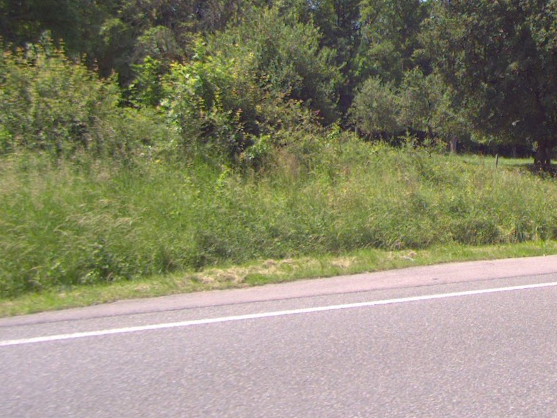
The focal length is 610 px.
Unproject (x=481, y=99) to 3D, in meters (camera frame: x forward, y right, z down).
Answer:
(26.43, 9.13, -4.72)

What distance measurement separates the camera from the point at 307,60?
31002mm

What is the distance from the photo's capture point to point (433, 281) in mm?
7543

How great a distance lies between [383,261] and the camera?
920 cm

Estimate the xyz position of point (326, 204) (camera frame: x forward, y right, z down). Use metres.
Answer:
(12.95, 1.02, -0.10)

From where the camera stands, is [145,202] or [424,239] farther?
[424,239]

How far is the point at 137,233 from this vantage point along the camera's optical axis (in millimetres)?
10465

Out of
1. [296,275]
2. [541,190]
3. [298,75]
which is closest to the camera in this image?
[296,275]

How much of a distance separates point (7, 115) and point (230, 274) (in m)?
7.51

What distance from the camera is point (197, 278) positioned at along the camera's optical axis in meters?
7.94

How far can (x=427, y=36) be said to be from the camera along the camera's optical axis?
27.1 meters

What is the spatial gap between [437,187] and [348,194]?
2.69 meters

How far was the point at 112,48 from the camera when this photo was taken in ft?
174

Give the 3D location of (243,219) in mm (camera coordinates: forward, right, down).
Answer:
(11934, -630, 186)

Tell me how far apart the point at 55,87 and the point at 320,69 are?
67.5 ft

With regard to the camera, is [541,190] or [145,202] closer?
[145,202]

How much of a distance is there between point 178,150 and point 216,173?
67.8 inches

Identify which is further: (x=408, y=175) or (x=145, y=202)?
(x=408, y=175)

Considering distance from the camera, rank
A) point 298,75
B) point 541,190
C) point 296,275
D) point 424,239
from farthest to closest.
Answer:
point 298,75, point 541,190, point 424,239, point 296,275

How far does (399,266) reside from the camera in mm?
8805

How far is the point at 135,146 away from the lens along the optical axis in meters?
13.7

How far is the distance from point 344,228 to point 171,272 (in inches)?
186

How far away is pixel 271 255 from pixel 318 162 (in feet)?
19.9
